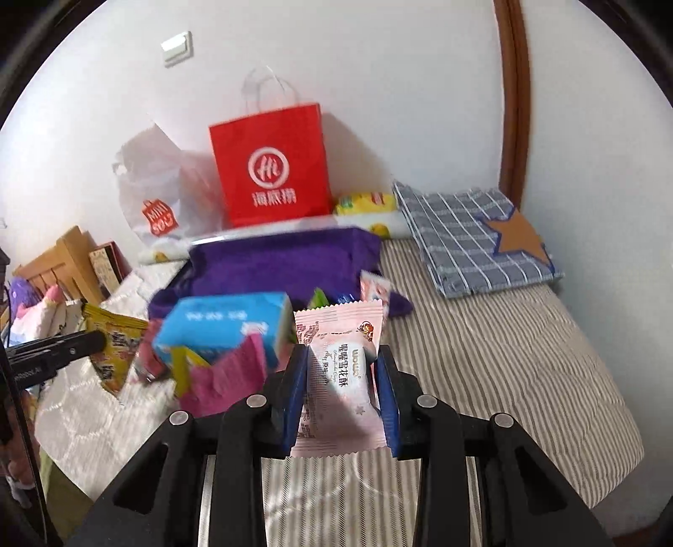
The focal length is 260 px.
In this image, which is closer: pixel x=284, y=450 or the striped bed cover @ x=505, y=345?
Pretty sure it's pixel x=284, y=450.

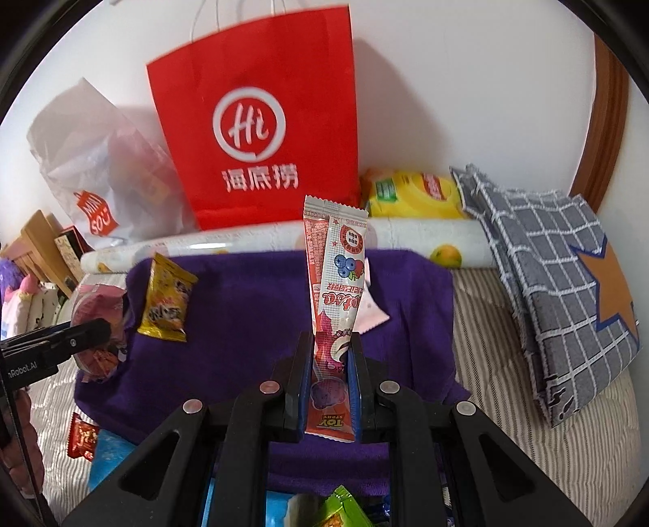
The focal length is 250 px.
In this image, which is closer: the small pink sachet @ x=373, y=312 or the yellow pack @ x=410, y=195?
Pretty sure it's the small pink sachet.

